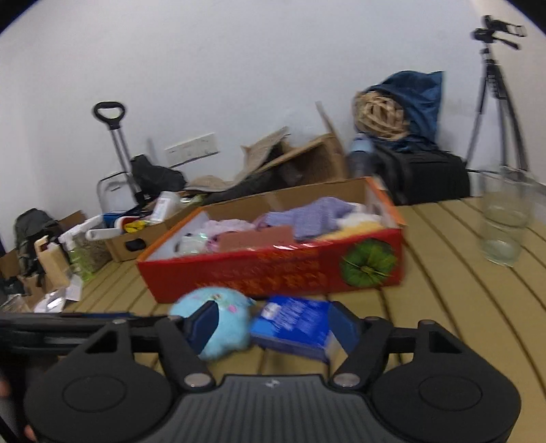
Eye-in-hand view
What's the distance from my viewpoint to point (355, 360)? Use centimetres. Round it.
6 centimetres
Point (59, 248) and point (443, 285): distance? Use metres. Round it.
0.78 metres
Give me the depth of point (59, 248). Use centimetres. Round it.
48 centimetres
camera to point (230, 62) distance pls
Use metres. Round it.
0.82 metres
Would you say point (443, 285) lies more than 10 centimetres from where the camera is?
yes
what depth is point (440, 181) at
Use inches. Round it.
22 inches
